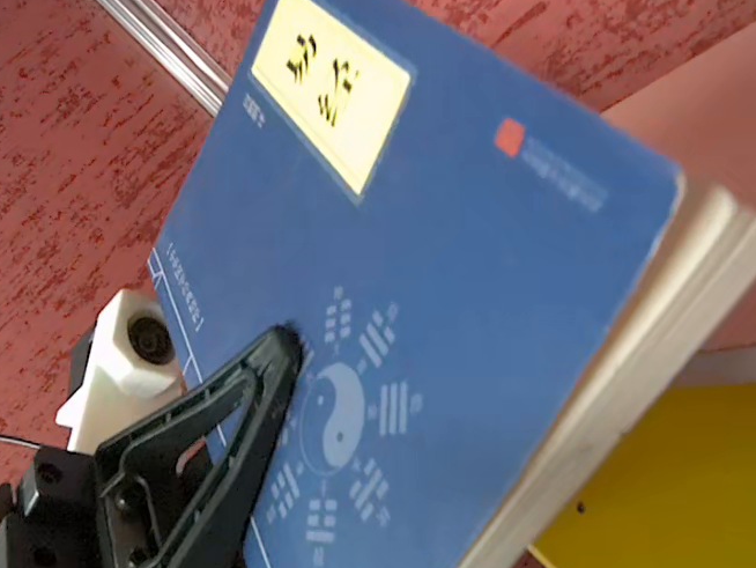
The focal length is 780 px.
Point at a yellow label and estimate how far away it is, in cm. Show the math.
Pixel: (336, 86)
Edge pixels: (296, 125), (361, 37)
Apparent size = √((361 − 296)² + (125 − 37)²) = 109 px
Actual size ≈ 3.1 cm
Distance from the camera = focal length × actual size / apparent size = 780 × 3.1 / 109 = 22.2 cm
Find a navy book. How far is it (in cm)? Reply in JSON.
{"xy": [499, 268], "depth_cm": 14.7}
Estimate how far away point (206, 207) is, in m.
0.277
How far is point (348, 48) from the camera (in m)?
0.216
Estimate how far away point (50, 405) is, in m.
0.752
